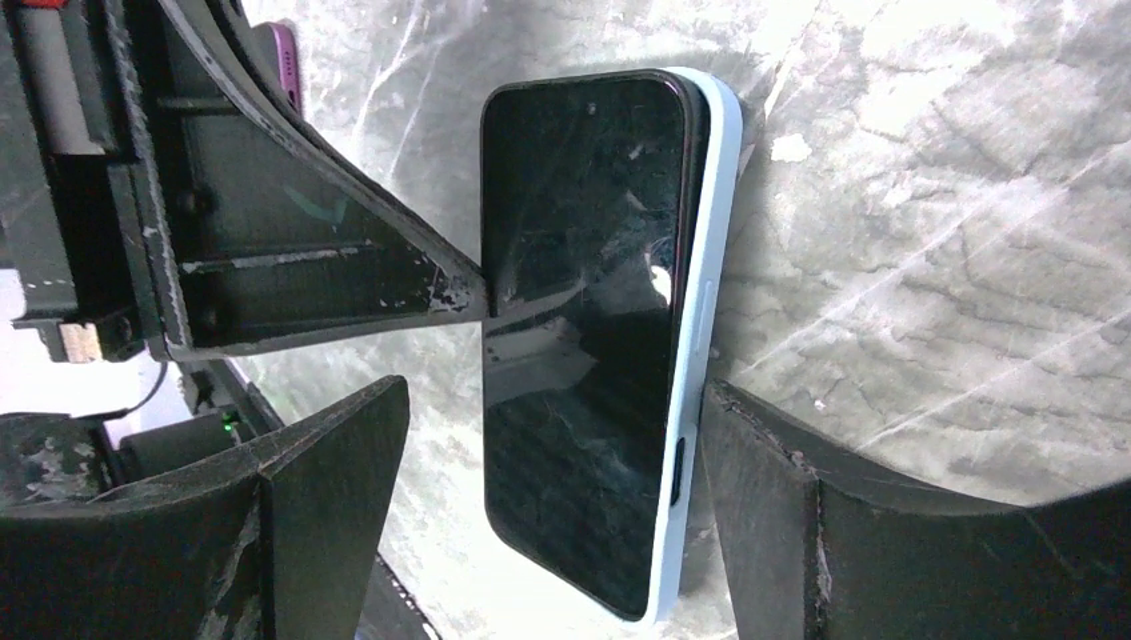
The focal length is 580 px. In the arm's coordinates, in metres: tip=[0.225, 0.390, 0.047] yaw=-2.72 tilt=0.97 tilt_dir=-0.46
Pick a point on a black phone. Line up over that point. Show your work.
Black phone: at (595, 139)
Going straight down, the gripper lands at: (578, 382)
Offset right in the image ≈ 0.007 m
Offset up in the image ≈ 0.063 m
Image right, in the arm's axes = (cos(yaw), sin(yaw)) = (cos(-2.72), sin(-2.72)) = (-0.912, -0.409)
Image up, in the arm's axes = (-sin(yaw), cos(yaw)) = (0.409, -0.912)
Move = offset right × image right + offset up × image up = 0.007 × (-0.912, -0.409) + 0.063 × (0.409, -0.912) = (0.019, -0.060) m
Goal = tip + move = (0.225, 0.390) + (0.019, -0.060) = (0.244, 0.330) m
Length of the move = √(0.019² + (-0.060)²) = 0.063 m
Lined up before the move (within 0.02 m)? 0.063 ≥ 0.02, so no
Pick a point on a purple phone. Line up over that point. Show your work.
Purple phone: at (272, 32)
Going straight down, the gripper lands at: (578, 382)
Offset right in the image ≈ -0.198 m
Offset up in the image ≈ 0.130 m
Image right, in the arm's axes = (cos(yaw), sin(yaw)) = (cos(-2.72), sin(-2.72)) = (-0.912, -0.409)
Image up, in the arm's axes = (-sin(yaw), cos(yaw)) = (0.409, -0.912)
Move = offset right × image right + offset up × image up = -0.198 × (-0.912, -0.409) + 0.130 × (0.409, -0.912) = (0.234, -0.038) m
Goal = tip + move = (0.225, 0.390) + (0.234, -0.038) = (0.459, 0.352) m
Length of the move = √(0.234² + (-0.038)²) = 0.237 m
Lined up before the move (within 0.02 m)? 0.237 ≥ 0.02, so no
